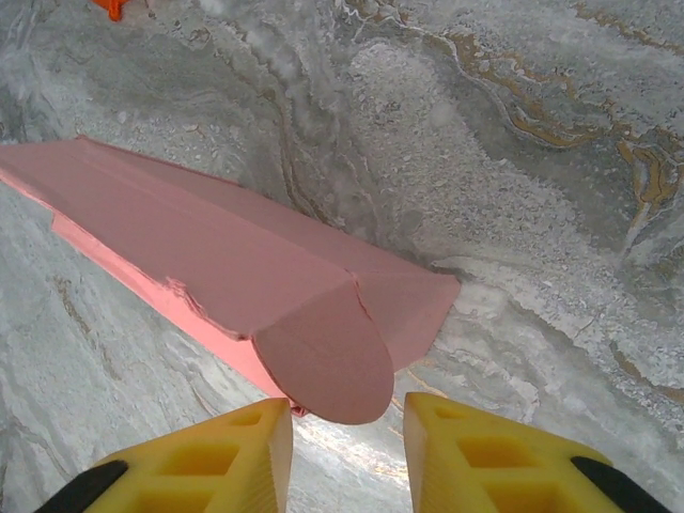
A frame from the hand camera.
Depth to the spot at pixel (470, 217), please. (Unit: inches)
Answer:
7.7 in from the camera.
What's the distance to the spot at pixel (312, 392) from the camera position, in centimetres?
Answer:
Approximately 8.9 cm.
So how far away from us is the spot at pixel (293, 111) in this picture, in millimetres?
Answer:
The depth is 251 mm.
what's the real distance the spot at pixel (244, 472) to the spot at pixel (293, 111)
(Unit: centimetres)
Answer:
About 22.5 cm.
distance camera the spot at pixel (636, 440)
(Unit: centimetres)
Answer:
The camera is 16.0 cm from the spot at pixel (636, 440).
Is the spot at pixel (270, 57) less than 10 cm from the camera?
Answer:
No
